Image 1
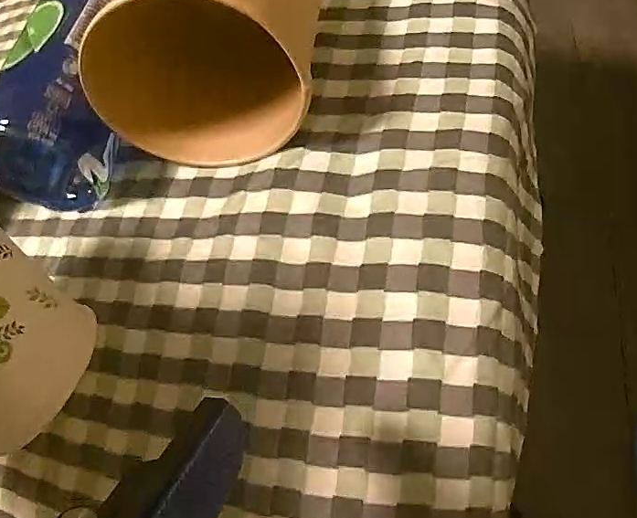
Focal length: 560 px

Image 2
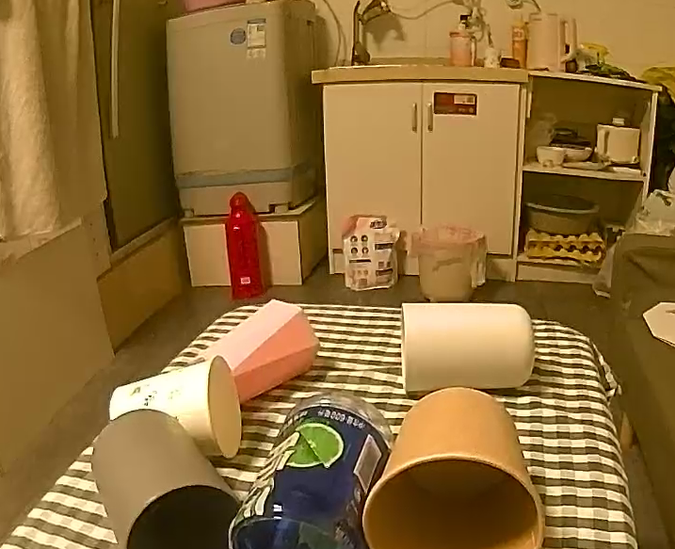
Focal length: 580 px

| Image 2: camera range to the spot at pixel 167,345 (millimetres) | 1805 |
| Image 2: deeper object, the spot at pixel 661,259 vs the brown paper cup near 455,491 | spot at pixel 661,259 |
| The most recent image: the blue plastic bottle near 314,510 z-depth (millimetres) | 253 |
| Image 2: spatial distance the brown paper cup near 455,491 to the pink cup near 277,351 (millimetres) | 193 |
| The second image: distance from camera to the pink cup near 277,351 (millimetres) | 461 |
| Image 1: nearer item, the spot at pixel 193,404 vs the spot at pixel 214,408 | spot at pixel 214,408 |
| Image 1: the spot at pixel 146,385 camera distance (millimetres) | 195 |
